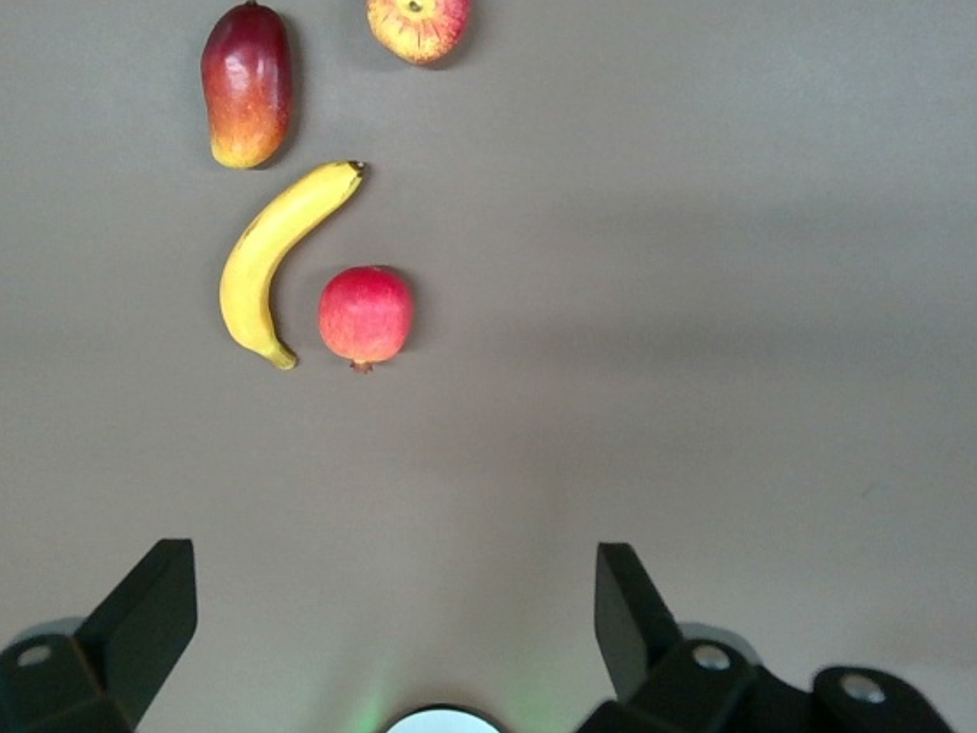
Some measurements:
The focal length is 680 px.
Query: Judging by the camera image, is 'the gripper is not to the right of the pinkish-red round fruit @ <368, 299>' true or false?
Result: False
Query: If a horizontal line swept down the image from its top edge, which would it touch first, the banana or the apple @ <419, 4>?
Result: The apple
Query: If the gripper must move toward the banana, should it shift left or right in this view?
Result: Left
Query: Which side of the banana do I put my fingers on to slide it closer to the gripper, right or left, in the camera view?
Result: Left
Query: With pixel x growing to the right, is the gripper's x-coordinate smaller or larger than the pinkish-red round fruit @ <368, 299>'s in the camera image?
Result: Larger
